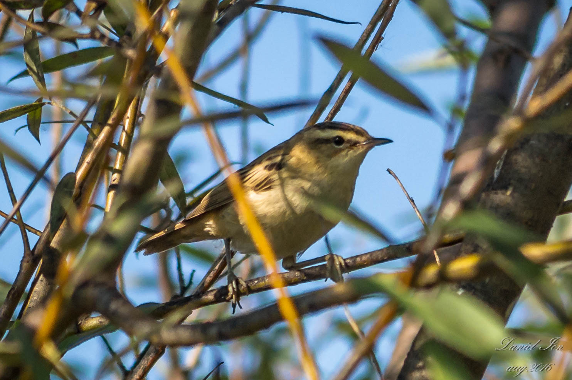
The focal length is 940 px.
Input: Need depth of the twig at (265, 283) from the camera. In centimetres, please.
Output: around 48 cm
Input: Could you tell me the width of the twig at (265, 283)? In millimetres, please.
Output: around 6 mm
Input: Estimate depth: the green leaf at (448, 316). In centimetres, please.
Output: around 31 cm
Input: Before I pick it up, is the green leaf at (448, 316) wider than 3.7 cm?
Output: nope
